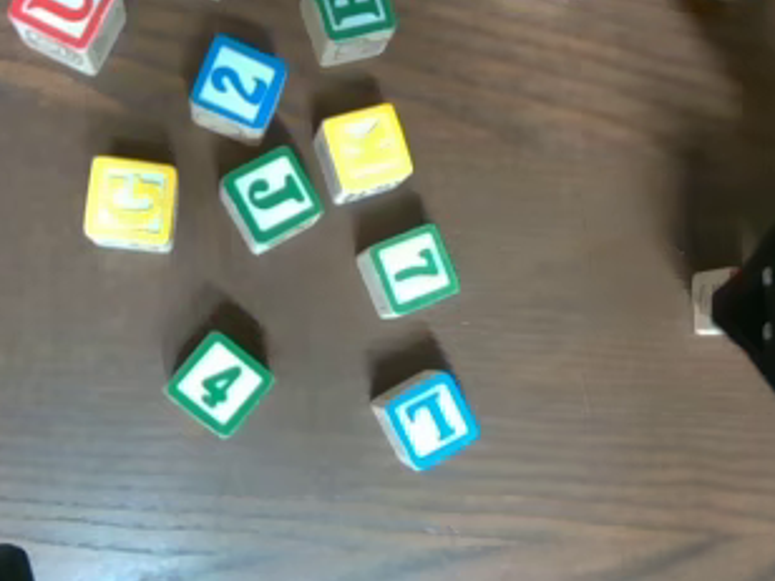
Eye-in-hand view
the on-screen vertical direction for getting the blue-topped block at x=245, y=74 to the yellow block at x=132, y=204 is down
With the camera unmoved, the horizontal direction the yellow block at x=132, y=204 must move in to be centred is right.
